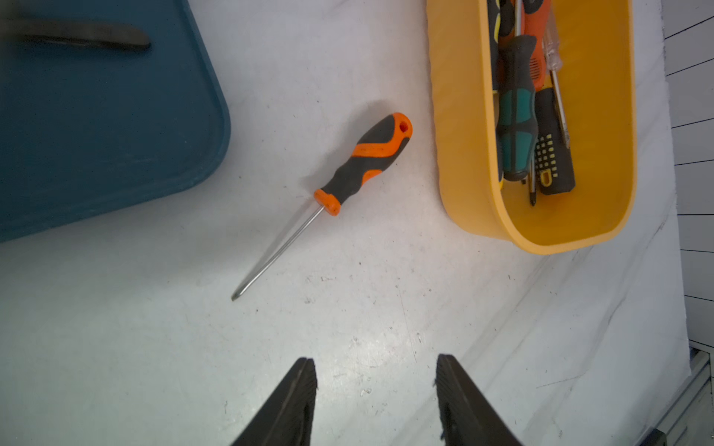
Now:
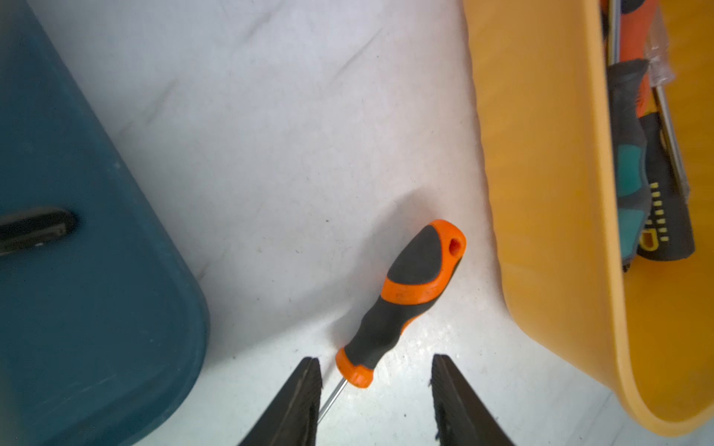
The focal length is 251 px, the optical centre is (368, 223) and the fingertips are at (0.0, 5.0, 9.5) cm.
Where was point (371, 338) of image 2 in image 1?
[341, 178]
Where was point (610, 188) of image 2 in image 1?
[488, 73]
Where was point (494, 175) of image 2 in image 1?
[437, 97]
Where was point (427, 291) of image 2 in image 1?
[383, 149]
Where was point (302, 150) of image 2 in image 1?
[306, 48]
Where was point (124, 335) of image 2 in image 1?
[167, 133]
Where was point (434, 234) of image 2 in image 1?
[391, 118]
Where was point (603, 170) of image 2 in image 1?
[485, 62]
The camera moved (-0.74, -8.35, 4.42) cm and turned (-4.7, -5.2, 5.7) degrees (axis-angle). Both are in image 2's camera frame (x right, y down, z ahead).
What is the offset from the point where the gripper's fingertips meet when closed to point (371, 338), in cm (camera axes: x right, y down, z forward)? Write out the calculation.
Same point in image 1: (341, 178)
Lens distortion: small
Without the rotation = (341, 178) rotated by (4.7, 5.2, -5.7) degrees = (358, 159)
Disparity in y = 159 - 338 = -179 px
Pixels from centre = 159 - 223 = -64 px
Depth = (focal length * move down - pixels from centre * move ahead) / disparity = (251 * (-8.35) - (-64) * 4.42) / (-179) = (-2095.85 - (-282.88)) / (-179) = -1812.97 / (-179) = 10.1 cm
Right of the camera: about 0.1 cm
Down from the camera: about 4.3 cm
Offset = (right, down, depth) - fingertips = (0.1, 4.3, 10.1) - (0.0, 5.0, 9.5) = (0.1, -0.7, 0.6) cm
Is that point where the fingertips would close? maybe
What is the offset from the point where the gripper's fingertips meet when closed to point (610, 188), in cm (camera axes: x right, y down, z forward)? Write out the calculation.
Same point in image 1: (488, 73)
Lens distortion: small, but non-square pixels can throw off triangulation
Estimated depth: about 7.8 cm
Right of the camera = (x - centre x) * depth / focal length = (610 - 368) * 7.8 / 251 = 7.5 cm
Down from the camera = (y - centre y) * depth / focal length = (188 - 223) * 7.8 / 251 = -1.1 cm
Offset = (right, down, depth) - fingertips = (7.5, -1.1, 7.8) - (0.0, 5.0, 9.5) = (7.5, -6.1, -1.7) cm
Is that point where the fingertips would close? no
